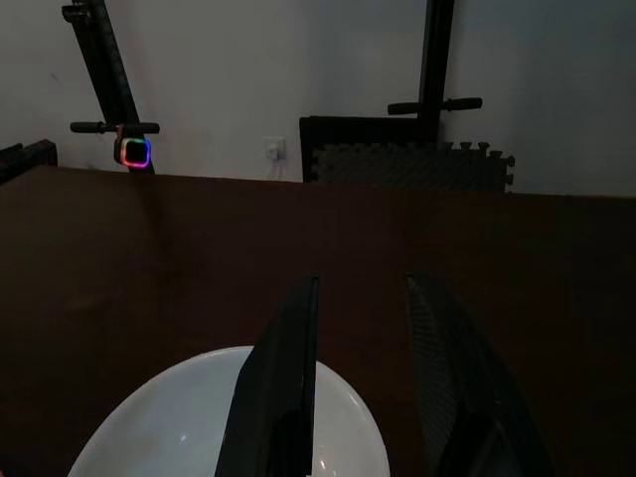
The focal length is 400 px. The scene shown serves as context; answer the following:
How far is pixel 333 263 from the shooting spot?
1.228 feet

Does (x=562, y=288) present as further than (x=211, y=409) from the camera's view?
Yes

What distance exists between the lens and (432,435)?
78mm

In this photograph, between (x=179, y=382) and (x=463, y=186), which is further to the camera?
(x=463, y=186)

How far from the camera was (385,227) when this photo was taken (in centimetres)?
42.4

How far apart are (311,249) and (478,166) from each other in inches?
30.75

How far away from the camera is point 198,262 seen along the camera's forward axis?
1.268ft

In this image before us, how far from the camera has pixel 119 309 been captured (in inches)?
13.30

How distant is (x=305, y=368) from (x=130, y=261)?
369mm

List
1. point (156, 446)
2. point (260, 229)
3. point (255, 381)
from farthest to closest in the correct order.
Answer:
point (260, 229), point (156, 446), point (255, 381)

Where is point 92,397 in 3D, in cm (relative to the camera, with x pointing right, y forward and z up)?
(-15.0, 26.8, -11.0)

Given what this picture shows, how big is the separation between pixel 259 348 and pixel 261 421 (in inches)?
0.73

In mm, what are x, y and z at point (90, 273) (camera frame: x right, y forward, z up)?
(-216, 381, -39)

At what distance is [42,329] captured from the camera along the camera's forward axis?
323 millimetres

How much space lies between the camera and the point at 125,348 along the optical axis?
30.2 cm

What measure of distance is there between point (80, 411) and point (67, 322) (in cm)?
9.7

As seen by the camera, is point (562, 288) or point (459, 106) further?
point (459, 106)

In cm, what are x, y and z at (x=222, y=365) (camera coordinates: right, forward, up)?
(-5.5, 23.1, -7.6)

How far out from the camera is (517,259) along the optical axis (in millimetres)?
368

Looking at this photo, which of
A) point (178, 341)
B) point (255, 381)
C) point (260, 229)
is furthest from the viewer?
point (260, 229)

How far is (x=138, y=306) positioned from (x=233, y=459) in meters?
0.31

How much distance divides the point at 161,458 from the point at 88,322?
161mm

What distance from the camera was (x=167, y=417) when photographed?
219 millimetres
